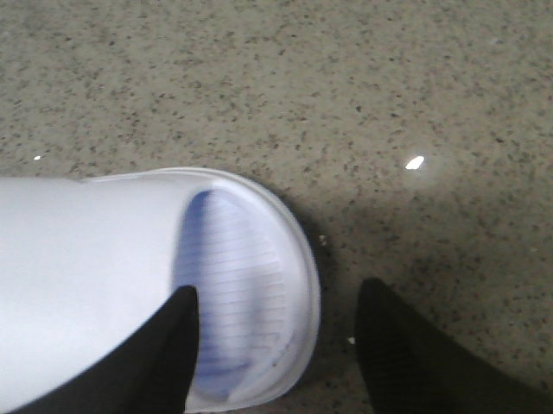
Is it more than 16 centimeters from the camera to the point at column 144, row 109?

yes

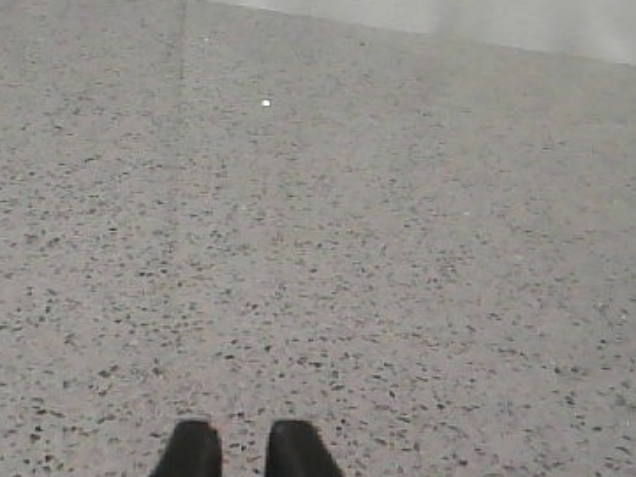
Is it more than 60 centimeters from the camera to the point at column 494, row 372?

no

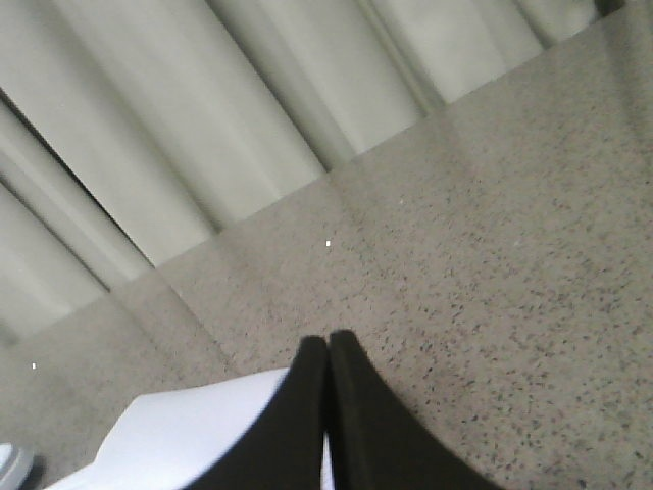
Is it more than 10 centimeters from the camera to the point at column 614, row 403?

yes

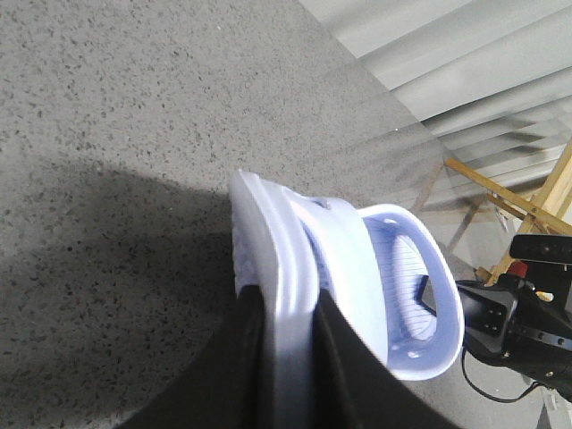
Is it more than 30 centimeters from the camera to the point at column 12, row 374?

no

